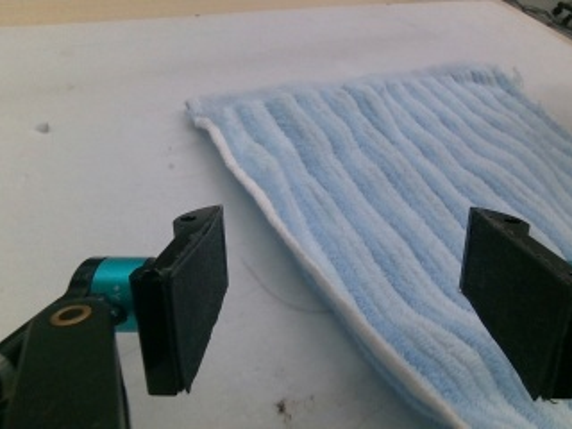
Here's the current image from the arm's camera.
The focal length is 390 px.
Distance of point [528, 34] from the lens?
Point [528, 34] sits about 410 millimetres away.
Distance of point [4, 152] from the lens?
Point [4, 152] sits about 166 millimetres away.
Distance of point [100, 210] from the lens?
Point [100, 210] sits about 156 millimetres away.
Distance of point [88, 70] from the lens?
Point [88, 70] sits about 213 millimetres away.
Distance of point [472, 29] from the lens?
Point [472, 29] sits about 380 millimetres away.
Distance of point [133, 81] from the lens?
Point [133, 81] sits about 215 millimetres away.
